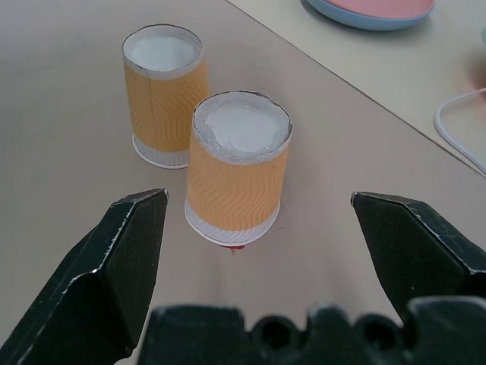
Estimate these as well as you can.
<question>how long is the thing, the cup at (165,72)
a. 15.2 cm
b. 10.8 cm</question>
<answer>b</answer>
<question>What width must the gripper clear to close on the cup at (165,72)?
a. 2.7 cm
b. 0.6 cm
c. 5.8 cm
d. 1.2 cm</question>
<answer>c</answer>
